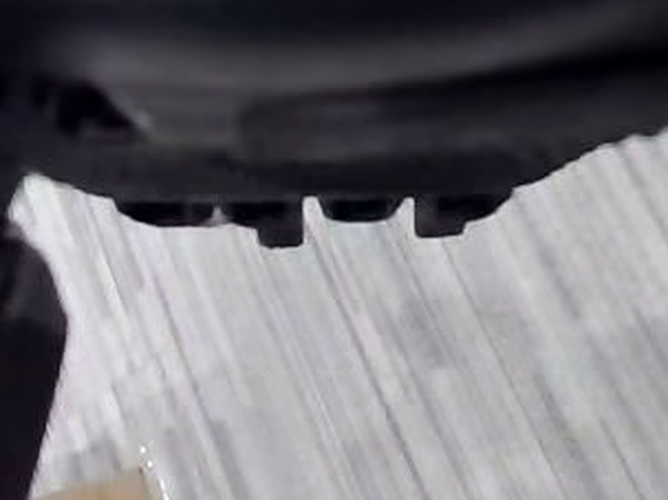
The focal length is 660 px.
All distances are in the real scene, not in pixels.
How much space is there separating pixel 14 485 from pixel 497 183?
6.1 centimetres

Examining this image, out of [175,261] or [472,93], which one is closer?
[472,93]

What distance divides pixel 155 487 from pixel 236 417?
0.780 feet

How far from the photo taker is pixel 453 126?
61mm

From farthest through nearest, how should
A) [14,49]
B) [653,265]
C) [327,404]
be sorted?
[327,404]
[653,265]
[14,49]

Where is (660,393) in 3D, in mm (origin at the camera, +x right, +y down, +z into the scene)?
(292, 133, 635)

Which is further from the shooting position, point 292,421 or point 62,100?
point 292,421

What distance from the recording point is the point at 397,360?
2.548 feet

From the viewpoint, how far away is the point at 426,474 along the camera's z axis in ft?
2.51

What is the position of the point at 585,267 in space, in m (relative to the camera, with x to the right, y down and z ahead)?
(0.231, 0.021, 0.661)

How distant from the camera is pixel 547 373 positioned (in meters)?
0.69

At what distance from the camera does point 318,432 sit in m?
0.84

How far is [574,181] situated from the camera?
665 mm

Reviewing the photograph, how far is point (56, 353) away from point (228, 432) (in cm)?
90.3

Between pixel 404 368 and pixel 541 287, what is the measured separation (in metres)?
0.18

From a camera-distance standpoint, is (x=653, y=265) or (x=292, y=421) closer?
(x=653, y=265)

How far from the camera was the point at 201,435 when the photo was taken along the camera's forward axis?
0.96 meters

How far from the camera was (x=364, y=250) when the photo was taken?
78.9 centimetres

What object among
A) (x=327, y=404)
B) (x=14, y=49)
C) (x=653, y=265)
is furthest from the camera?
(x=327, y=404)

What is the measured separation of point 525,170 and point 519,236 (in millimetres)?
642

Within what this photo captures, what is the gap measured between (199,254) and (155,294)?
115 mm

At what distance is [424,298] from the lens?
0.75 metres

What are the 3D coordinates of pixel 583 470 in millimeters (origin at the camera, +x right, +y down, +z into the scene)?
(245, 220, 674)
